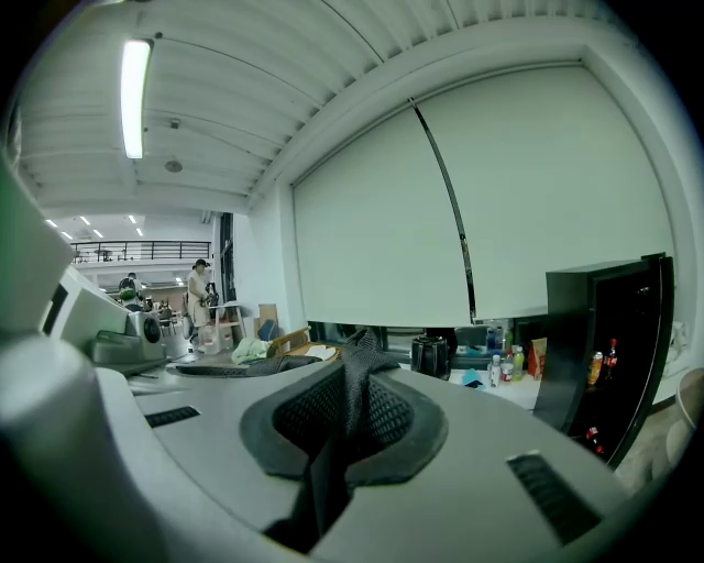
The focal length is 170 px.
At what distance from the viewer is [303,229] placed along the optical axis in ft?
6.15

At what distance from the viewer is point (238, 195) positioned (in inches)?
92.60

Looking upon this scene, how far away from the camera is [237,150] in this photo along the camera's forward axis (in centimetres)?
145.7

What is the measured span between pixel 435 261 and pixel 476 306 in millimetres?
384

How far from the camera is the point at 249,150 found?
1.52 meters

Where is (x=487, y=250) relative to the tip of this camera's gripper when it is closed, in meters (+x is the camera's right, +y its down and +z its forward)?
(0.817, -0.213, 0.695)

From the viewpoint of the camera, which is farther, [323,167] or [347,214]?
[323,167]

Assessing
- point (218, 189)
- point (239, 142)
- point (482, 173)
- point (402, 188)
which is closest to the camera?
point (482, 173)

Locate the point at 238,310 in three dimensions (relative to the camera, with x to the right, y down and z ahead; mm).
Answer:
(-1752, 526, 2334)

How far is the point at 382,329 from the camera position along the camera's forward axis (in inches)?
58.75

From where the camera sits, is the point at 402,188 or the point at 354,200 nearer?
the point at 402,188

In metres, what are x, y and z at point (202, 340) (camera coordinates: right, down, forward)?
(-2.280, 0.984, 2.022)

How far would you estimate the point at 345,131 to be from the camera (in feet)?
4.27

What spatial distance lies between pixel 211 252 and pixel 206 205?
457.9 centimetres

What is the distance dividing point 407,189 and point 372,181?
328 millimetres

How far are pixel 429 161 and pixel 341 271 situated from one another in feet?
3.72

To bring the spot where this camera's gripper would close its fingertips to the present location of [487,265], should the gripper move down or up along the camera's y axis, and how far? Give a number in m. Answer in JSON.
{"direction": "up", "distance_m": 0.123}

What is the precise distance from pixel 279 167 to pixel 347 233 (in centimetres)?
125.0

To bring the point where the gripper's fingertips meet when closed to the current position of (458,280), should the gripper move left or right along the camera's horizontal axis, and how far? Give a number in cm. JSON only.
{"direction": "right", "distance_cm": 68.1}

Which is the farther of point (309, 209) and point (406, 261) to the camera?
point (309, 209)

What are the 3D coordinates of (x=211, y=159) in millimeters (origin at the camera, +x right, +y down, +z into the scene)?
(-1691, -1451, 1445)

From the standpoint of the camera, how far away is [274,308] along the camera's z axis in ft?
6.62

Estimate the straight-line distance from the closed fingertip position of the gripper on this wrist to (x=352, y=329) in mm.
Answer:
2141

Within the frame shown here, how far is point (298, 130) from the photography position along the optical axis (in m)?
1.44

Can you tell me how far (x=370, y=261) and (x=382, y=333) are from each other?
686mm

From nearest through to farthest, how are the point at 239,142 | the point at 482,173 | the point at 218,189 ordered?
1. the point at 482,173
2. the point at 239,142
3. the point at 218,189

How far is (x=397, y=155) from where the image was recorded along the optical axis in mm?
1106
